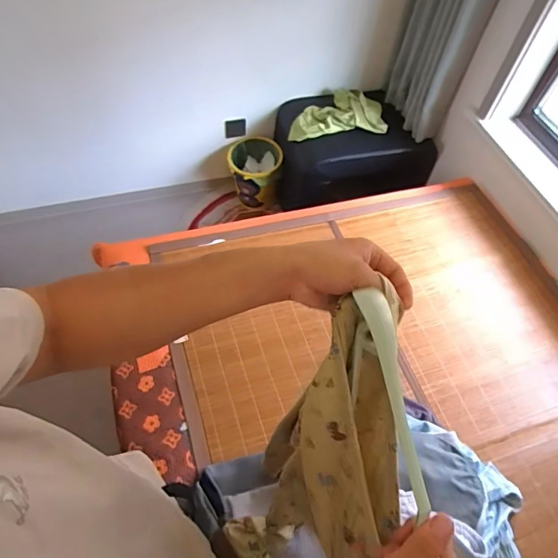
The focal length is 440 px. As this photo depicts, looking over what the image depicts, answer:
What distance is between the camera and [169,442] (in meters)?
1.02

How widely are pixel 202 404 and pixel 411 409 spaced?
533mm

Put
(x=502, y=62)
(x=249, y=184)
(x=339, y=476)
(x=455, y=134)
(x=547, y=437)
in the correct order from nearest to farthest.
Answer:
(x=339, y=476)
(x=547, y=437)
(x=502, y=62)
(x=455, y=134)
(x=249, y=184)

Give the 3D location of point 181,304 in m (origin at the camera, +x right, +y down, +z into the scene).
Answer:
(-0.098, 0.025, 0.441)

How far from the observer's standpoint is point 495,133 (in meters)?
1.65

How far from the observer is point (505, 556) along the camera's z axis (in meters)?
0.94

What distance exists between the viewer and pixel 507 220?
62.09 inches

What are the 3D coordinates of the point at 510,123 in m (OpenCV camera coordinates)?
(0.855, -0.575, 1.611)

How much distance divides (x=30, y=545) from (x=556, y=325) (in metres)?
1.45

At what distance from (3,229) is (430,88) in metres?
1.86

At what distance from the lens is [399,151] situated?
173.1 cm

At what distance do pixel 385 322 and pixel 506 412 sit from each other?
93.5 cm

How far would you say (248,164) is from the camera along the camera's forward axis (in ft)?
6.66

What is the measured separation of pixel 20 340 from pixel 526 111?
1.76 meters

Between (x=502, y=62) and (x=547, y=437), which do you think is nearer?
(x=547, y=437)

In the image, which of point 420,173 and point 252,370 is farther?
point 420,173

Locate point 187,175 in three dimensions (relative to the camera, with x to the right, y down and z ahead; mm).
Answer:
(-440, -497, 2086)

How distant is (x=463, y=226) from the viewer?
1512 mm

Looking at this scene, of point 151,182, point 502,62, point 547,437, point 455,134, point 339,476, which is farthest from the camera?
point 151,182

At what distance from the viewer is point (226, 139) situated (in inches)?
75.59

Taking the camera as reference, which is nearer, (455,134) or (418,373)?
(418,373)

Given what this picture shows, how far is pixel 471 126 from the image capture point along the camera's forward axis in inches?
66.97

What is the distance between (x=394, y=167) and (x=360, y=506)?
4.999 ft
